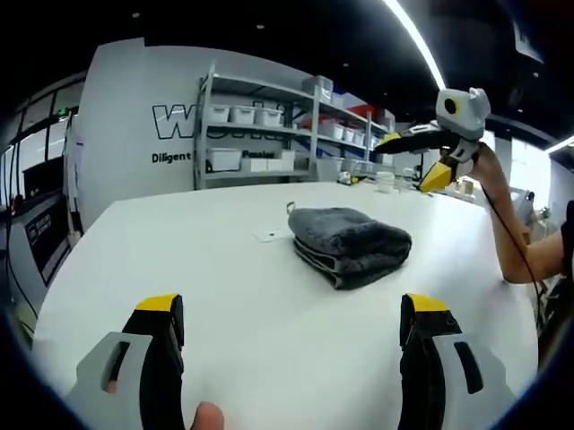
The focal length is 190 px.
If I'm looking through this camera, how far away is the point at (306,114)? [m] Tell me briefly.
I'd say 3.12 m.
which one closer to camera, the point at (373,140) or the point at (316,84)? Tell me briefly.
It's the point at (316,84).
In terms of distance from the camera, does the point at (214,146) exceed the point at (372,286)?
yes
